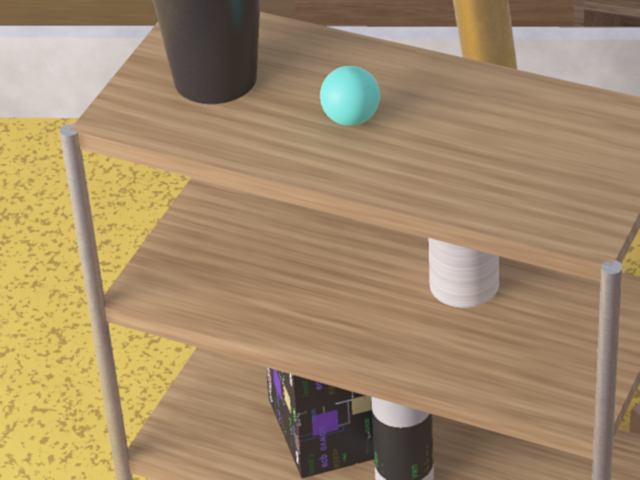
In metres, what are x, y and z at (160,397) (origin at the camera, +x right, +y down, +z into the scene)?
(-0.144, 0.142, 2.041)

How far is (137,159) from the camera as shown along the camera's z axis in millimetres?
1519

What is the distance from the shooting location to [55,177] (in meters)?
2.281

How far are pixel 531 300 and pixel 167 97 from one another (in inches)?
11.79

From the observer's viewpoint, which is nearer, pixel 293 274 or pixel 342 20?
pixel 293 274

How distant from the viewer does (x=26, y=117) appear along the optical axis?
2357 mm

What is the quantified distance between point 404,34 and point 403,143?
30.41 inches

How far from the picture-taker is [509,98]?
60.27 inches

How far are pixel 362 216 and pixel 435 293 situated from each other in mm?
176

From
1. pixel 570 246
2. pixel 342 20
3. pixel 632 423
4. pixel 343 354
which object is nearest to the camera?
pixel 570 246

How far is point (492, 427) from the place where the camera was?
1.542 m

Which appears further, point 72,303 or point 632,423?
point 72,303

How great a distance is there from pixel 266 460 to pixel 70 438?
12.90 inches

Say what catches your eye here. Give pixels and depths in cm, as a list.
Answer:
- ball (350, 95): 149.0 cm

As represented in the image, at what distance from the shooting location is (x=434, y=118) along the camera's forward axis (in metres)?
1.519

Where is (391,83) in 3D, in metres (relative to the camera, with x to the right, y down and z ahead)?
(0.049, -0.107, 1.550)

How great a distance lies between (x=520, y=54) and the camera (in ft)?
7.403

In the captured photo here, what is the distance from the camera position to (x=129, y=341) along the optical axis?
2097 millimetres
